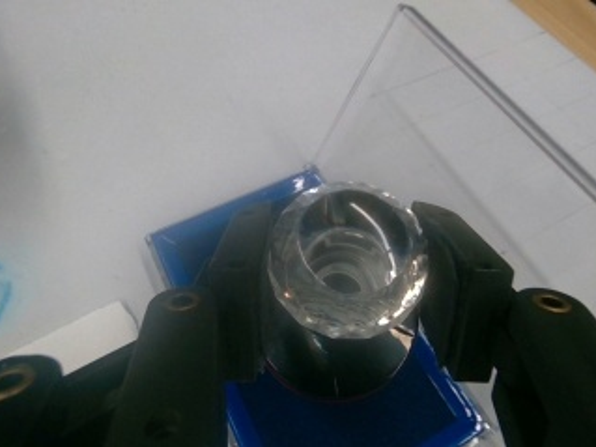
### What's farther from the viewpoint: pixel (550,305) or pixel (195,158)?
pixel (195,158)

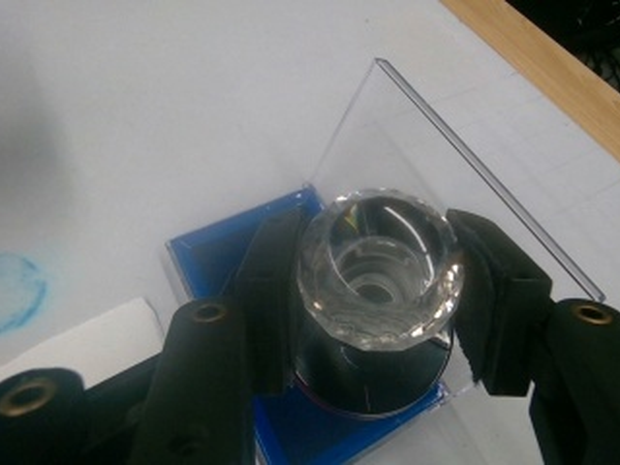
### What's farther from the viewpoint: pixel (57,39) or pixel (514,361)?
pixel (57,39)

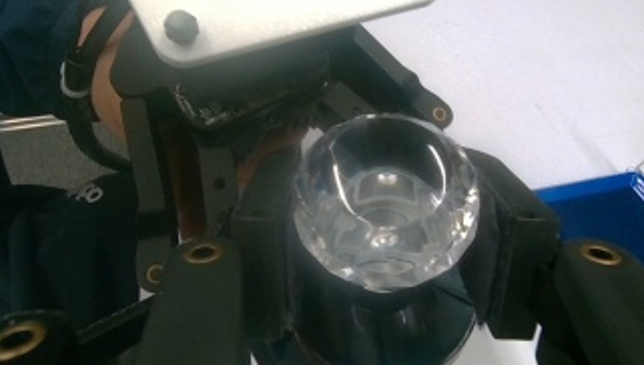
### What's farther from the viewpoint: pixel (227,145) or pixel (568,45)?
pixel (568,45)

